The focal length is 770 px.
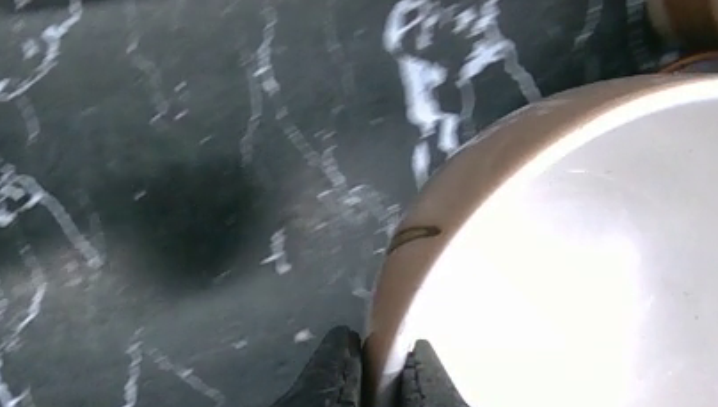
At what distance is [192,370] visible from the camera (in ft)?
0.899

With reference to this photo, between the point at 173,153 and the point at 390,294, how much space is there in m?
0.153

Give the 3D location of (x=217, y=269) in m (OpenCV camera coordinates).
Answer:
(-0.049, 0.024, 0.273)

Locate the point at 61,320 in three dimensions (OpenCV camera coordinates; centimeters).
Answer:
(-9.6, 3.8, 25.0)

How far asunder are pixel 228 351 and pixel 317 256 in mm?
48

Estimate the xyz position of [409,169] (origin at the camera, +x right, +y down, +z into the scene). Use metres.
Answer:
(0.020, -0.013, 0.304)

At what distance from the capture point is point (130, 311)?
260mm

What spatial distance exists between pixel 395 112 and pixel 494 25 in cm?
5.7

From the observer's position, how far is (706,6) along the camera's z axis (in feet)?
1.069

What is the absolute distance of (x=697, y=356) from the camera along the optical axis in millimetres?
170

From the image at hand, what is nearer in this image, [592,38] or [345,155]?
[345,155]

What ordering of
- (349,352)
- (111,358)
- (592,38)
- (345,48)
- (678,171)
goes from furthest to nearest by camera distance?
1. (592,38)
2. (345,48)
3. (111,358)
4. (678,171)
5. (349,352)

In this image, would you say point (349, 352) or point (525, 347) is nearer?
point (349, 352)

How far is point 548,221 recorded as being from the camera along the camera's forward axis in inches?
6.45

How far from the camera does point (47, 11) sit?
235 millimetres

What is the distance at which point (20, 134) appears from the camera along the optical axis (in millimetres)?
237

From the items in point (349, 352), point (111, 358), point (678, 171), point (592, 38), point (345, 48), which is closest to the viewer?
point (349, 352)

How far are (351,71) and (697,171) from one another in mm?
157

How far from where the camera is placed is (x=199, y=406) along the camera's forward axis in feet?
0.909

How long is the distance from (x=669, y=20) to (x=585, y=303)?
223 millimetres

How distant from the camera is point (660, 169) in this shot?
155 millimetres

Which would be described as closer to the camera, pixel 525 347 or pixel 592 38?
pixel 525 347

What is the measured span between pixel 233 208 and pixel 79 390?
7.9cm
